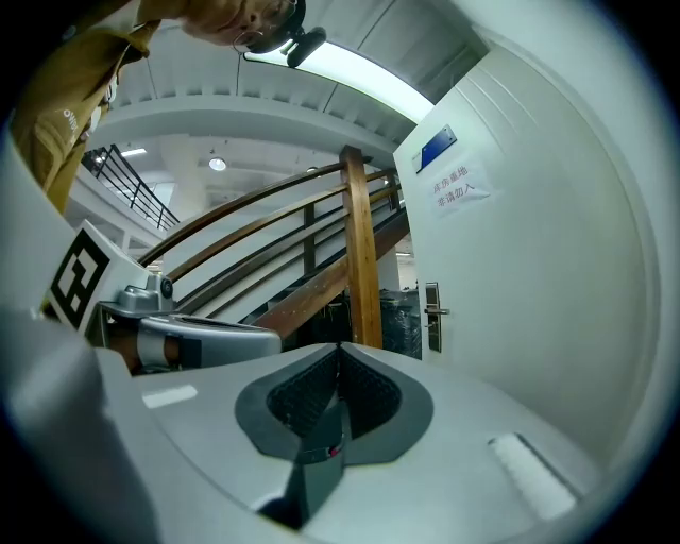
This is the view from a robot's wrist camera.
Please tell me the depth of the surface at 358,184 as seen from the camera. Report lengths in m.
1.113 m
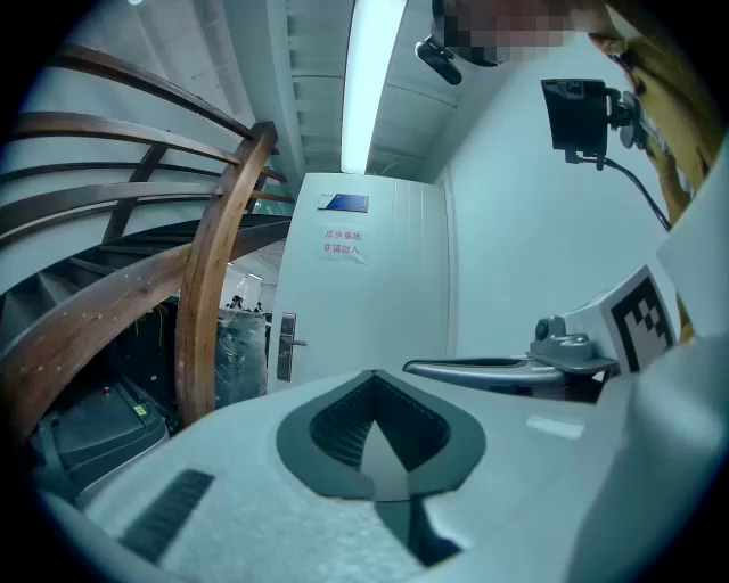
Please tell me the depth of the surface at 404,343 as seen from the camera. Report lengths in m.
0.792 m
